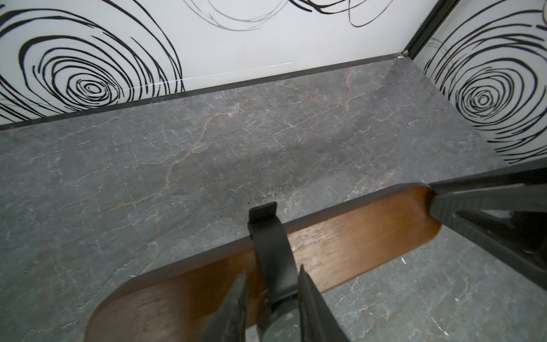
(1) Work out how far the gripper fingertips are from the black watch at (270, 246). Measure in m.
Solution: 0.020
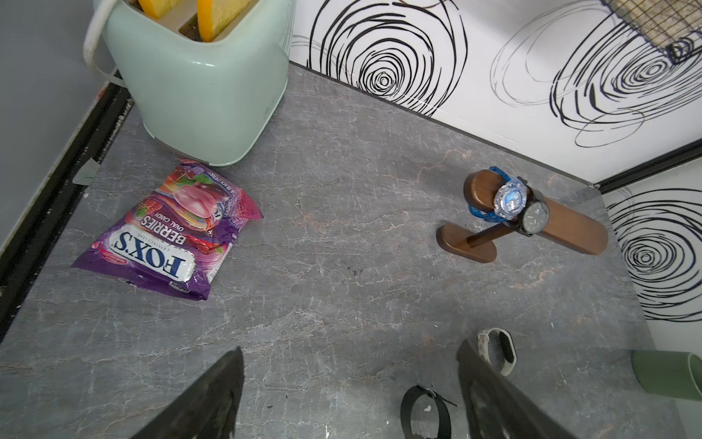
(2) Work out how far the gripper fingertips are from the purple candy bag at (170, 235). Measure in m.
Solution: 0.260
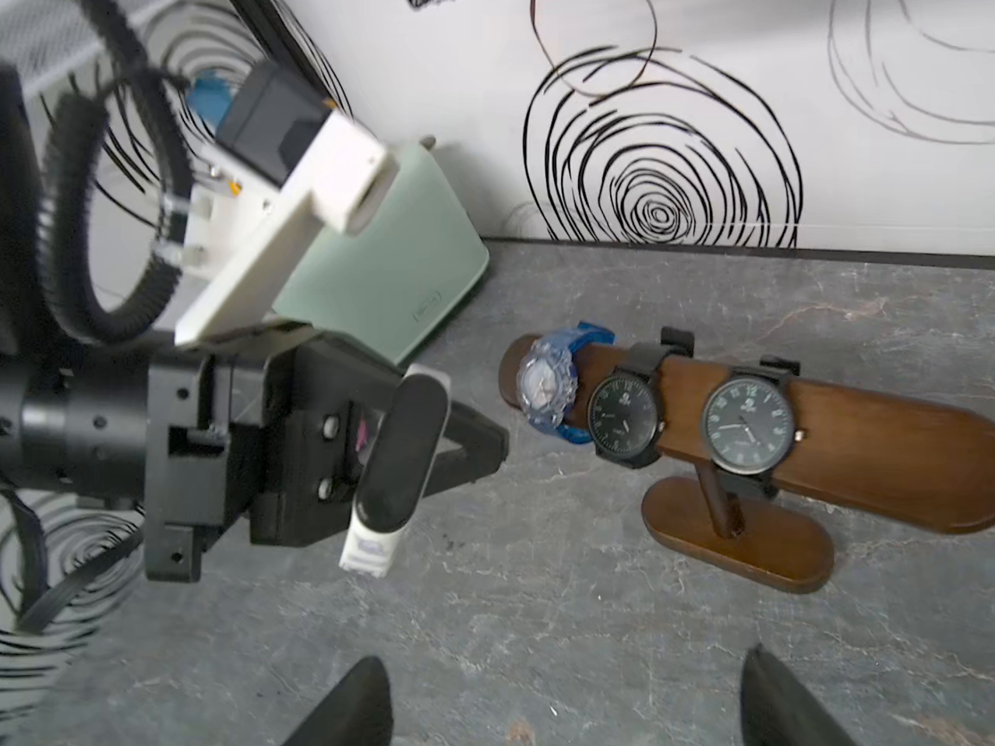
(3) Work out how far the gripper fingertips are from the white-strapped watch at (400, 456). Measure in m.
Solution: 0.086
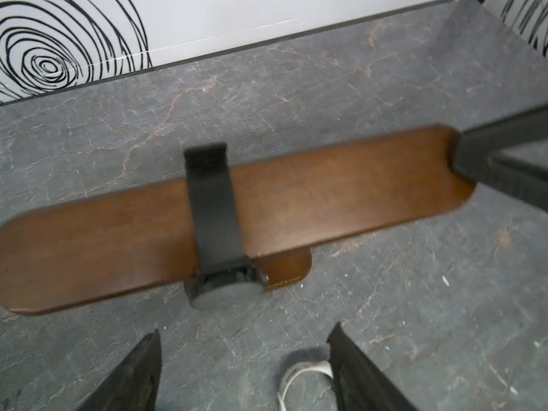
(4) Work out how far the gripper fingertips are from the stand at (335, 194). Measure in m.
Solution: 0.077
